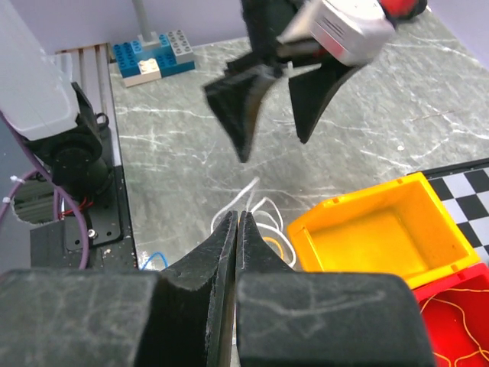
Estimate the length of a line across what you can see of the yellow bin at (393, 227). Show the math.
True span: about 18.3 cm
Opposite edges: (302, 266), (451, 217)
Apparent span = sqrt((451 - 302)^2 + (266 - 217)^2) = 157 px
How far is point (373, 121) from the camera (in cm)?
51.4
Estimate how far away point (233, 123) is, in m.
0.29
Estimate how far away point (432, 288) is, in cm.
31.1
